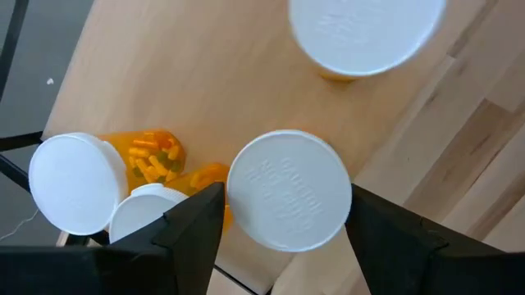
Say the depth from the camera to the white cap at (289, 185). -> 89 millimetres.
